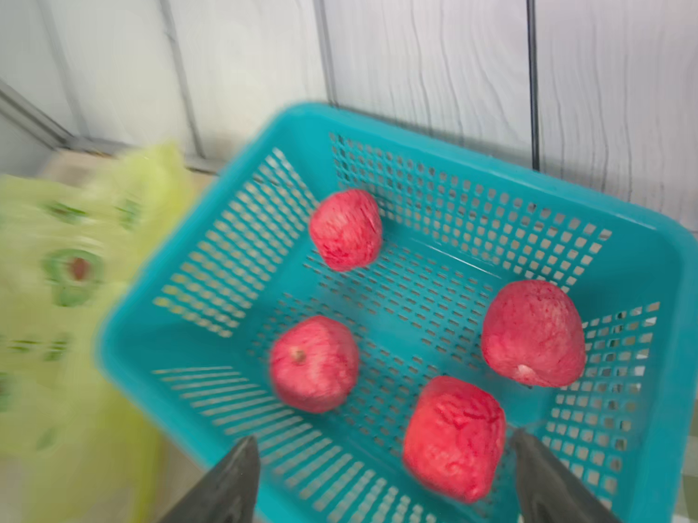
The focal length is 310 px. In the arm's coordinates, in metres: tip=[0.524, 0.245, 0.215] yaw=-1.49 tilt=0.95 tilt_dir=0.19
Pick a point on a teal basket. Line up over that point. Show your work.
Teal basket: pixel (665, 275)
Spot straight below the gripper: (420, 437)
Error right in the picture ≈ 0.165 m
Error up in the picture ≈ 0.089 m
Picture right, in the arm's axes = (cos(yaw), sin(yaw)) = (cos(-1.49), sin(-1.49)) = (0.081, -0.997)
Picture up, in the arm's axes = (-sin(yaw), cos(yaw)) = (0.997, 0.081)
Move = error right × picture right + error up × picture up = 0.165 × (0.081, -0.997) + 0.089 × (0.997, 0.081) = (0.102, -0.157) m
Goal = tip + move = (0.524, 0.245) + (0.102, -0.157) = (0.626, 0.088) m
Distance to move = √(0.102² + (-0.157)²) = 0.187 m
Lined up to begin with (within 0.02 m)? 0.187 ≥ 0.02, so no
